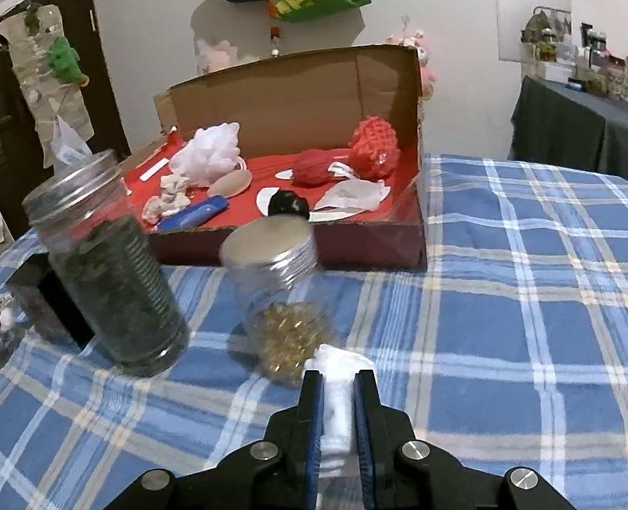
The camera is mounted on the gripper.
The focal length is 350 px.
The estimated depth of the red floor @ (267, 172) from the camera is 430 mm.
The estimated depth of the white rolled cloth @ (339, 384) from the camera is 117 mm.
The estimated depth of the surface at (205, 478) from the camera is 66 mm.
